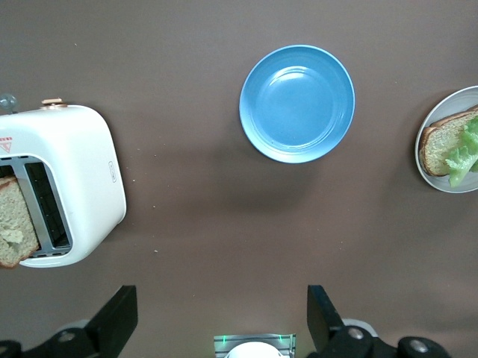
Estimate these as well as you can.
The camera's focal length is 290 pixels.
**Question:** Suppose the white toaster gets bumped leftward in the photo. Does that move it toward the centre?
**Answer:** No.

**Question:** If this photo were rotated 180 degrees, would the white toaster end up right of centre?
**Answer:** Yes.

